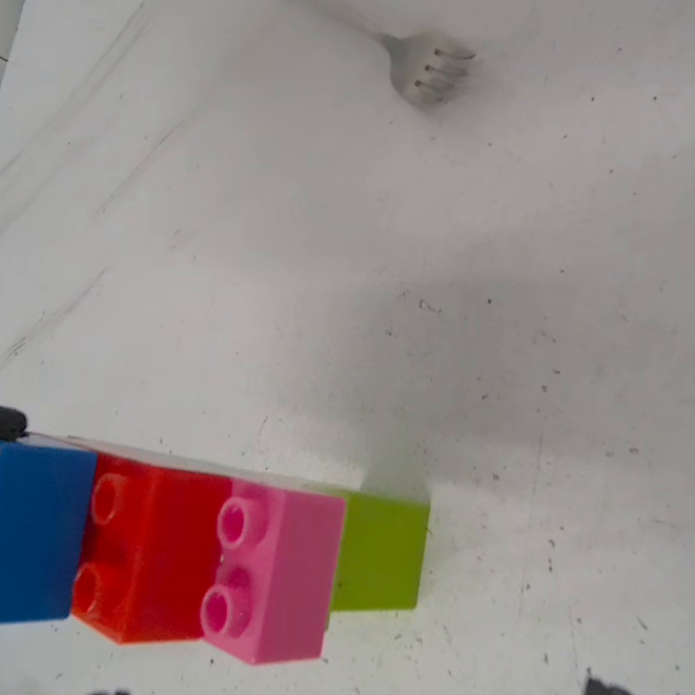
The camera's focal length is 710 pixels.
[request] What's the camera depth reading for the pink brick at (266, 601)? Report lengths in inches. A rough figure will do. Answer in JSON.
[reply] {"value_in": 6}
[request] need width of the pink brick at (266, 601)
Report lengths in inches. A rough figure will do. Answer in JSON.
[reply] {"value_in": 1}
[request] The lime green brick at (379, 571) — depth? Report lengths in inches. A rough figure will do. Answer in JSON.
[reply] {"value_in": 8}
